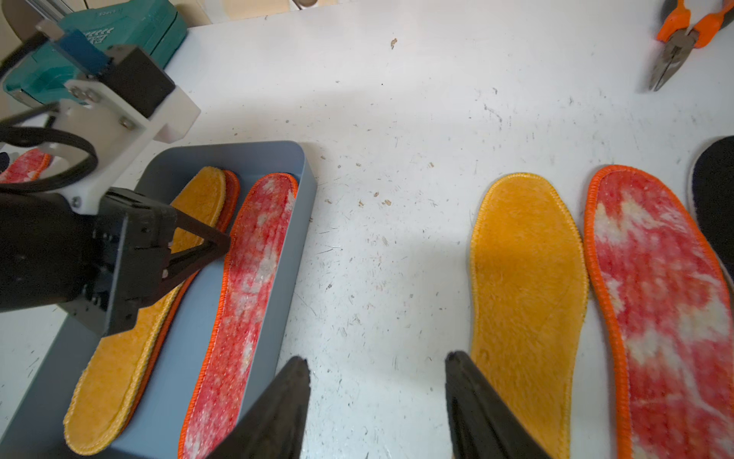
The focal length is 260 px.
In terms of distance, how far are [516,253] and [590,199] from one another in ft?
0.234

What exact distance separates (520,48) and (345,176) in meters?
0.244

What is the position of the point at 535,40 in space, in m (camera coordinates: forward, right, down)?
(0.295, 0.186, -0.198)

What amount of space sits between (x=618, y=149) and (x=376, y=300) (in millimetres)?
241

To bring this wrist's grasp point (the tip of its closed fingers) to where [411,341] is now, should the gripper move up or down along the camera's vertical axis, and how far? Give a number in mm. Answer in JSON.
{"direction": "down", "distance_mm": 31}

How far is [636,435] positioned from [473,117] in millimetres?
251

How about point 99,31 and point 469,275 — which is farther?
point 99,31

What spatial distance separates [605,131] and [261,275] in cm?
33.0

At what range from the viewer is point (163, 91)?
177mm

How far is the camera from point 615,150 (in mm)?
222

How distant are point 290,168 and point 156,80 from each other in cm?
12.0

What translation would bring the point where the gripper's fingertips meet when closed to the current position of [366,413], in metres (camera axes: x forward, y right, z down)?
(0.085, -0.005, 0.073)

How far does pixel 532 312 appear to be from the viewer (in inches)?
7.06

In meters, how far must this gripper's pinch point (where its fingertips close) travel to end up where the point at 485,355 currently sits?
0.116

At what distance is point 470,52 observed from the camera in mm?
308

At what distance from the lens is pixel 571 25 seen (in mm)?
293

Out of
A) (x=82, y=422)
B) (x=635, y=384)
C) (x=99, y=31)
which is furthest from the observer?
(x=99, y=31)

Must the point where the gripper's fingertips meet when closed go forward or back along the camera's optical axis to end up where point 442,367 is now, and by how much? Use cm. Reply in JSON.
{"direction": "forward", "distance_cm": 8.7}

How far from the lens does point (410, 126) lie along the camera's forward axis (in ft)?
0.915

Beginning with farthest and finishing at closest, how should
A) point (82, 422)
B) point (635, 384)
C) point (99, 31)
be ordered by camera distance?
point (99, 31) → point (82, 422) → point (635, 384)

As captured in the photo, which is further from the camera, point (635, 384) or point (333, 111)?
point (333, 111)

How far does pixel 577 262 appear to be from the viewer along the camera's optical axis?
0.187 m

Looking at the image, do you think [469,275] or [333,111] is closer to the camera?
[469,275]

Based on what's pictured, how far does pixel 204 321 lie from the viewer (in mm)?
234

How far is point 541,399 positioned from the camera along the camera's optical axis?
0.159 metres

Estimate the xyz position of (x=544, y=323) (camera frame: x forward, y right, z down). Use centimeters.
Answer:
(17.5, 11.7, 6.3)

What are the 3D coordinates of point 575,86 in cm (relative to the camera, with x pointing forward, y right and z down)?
(25.7, 20.3, -12.9)
